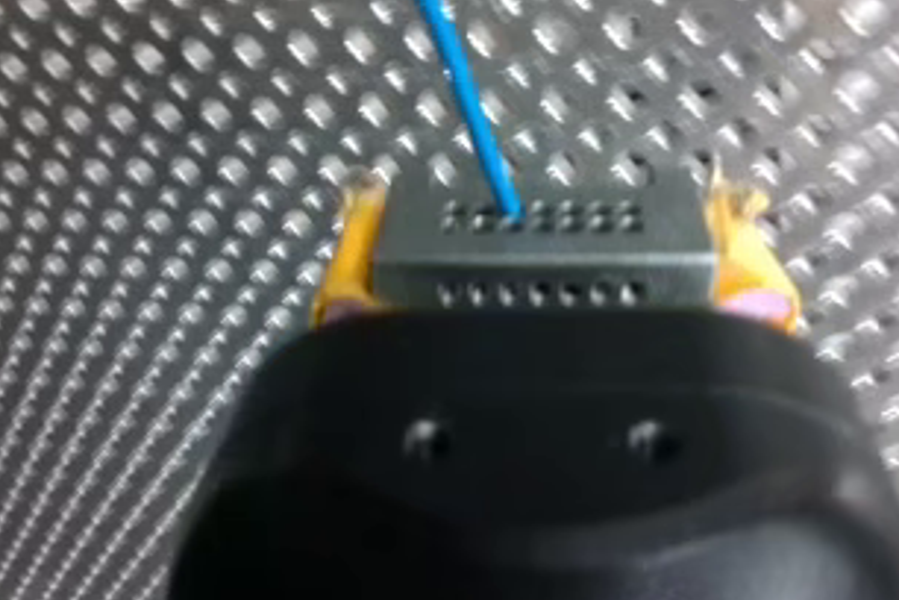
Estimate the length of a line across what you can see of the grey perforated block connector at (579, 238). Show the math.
Physical size ≈ 4.6 cm
Opposite edges: (379, 242), (708, 236)
Size in the image = √((708 - 379)² + (242 - 236)²) = 329 px
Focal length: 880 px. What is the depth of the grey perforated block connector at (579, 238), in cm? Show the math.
Depth = focal length · physical size / size in the image = 880 · 4.6 / 329 = 12.3 cm
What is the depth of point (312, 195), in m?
0.302
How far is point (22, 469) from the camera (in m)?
0.448
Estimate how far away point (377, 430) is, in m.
0.078
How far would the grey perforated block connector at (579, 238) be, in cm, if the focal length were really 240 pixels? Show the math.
Depth = focal length · physical size / size in the image = 240 · 4.6 / 329 = 3.4 cm
